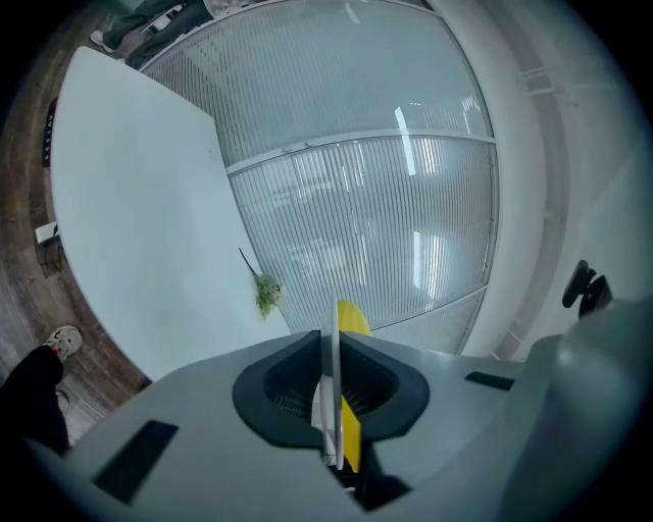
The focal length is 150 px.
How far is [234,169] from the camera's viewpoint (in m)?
0.53

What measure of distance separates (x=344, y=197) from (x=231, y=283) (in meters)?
0.56

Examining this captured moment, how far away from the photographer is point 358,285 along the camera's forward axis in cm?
81.8

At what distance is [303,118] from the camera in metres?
0.48

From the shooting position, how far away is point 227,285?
1.403 feet

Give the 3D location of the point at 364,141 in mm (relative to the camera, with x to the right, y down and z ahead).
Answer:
(158, -499, 542)

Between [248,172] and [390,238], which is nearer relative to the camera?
[248,172]

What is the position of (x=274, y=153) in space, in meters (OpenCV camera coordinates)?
(-0.209, -0.429, 0.529)

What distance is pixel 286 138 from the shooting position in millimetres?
512

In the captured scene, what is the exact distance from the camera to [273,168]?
0.56 metres

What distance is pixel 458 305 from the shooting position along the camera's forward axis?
3.167 feet

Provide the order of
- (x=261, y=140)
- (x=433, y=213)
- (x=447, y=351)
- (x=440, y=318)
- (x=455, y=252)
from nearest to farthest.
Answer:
(x=261, y=140)
(x=433, y=213)
(x=455, y=252)
(x=440, y=318)
(x=447, y=351)

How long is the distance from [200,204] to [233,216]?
0.595 feet

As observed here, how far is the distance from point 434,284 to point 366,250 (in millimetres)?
546

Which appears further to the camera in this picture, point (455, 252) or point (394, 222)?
point (455, 252)

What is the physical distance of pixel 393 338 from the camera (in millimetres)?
1003

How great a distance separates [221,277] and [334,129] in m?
0.69
